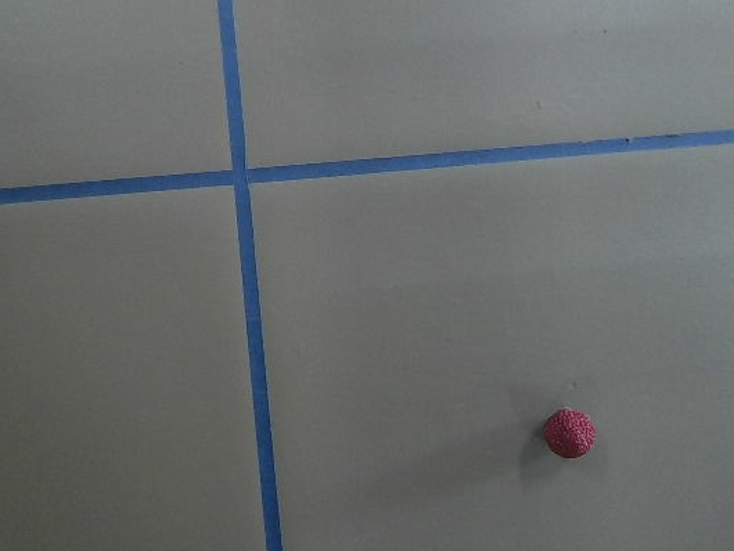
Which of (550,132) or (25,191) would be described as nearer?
(25,191)

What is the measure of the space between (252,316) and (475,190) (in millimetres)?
169

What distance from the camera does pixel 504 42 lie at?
43.7 centimetres

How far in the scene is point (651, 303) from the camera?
0.438 metres

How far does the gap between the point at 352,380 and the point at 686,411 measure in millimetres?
227

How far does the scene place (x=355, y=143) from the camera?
1.397 ft

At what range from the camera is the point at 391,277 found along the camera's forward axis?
0.424 meters

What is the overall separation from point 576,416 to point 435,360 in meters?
0.095

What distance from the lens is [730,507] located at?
1.431 ft

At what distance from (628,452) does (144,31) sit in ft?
1.388

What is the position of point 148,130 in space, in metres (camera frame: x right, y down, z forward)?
(-0.141, -0.094, 0.415)

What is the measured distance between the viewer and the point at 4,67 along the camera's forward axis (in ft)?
1.341

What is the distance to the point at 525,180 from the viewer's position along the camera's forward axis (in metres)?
0.435

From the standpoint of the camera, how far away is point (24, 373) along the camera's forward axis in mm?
402

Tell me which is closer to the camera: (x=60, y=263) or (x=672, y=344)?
(x=60, y=263)

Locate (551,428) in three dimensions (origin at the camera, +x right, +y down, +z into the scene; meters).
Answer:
(0.117, 0.097, 0.411)

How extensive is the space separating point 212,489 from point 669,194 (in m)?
0.362

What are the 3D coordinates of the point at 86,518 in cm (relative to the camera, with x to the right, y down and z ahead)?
(-17.4, 15.1, 40.1)

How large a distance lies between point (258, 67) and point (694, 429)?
380 millimetres

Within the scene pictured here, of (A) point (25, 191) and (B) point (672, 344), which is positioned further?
(B) point (672, 344)

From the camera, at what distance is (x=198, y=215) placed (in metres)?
0.415
